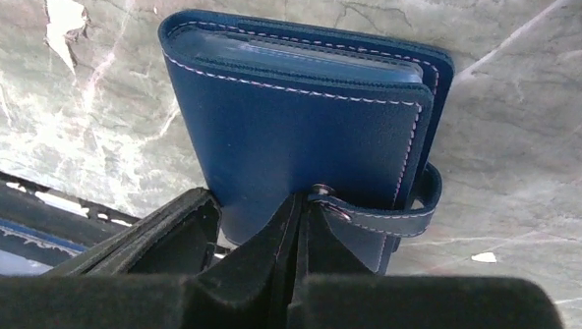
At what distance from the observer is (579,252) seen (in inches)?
6.02

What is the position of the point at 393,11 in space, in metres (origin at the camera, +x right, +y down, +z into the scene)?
(0.025, -0.037, 0.100)

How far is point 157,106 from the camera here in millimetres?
156

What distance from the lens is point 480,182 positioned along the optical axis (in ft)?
0.454

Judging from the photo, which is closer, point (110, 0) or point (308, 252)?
point (308, 252)

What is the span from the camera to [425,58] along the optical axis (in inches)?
4.10

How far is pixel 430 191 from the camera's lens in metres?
0.133

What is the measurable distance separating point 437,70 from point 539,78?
0.025 m

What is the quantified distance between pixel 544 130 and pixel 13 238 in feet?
1.075

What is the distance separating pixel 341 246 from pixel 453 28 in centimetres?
5.8

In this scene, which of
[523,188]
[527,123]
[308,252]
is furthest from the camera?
[523,188]

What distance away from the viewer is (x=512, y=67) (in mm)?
102

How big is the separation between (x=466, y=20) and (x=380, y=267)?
0.325 ft

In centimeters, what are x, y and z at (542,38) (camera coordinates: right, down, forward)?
(5.9, -2.9, 9.4)

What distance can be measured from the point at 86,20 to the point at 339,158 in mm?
88

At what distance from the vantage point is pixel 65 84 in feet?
0.527

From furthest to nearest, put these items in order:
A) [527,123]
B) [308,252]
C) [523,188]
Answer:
[523,188], [527,123], [308,252]

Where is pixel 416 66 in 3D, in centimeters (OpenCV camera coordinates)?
(3.2, -2.5, 10.4)

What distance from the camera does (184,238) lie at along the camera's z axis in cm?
15.0

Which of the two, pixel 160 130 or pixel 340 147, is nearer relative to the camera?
pixel 340 147

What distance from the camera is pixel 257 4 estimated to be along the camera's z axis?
0.110 metres

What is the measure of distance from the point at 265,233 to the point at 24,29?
0.109 meters

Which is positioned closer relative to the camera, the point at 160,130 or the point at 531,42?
the point at 531,42
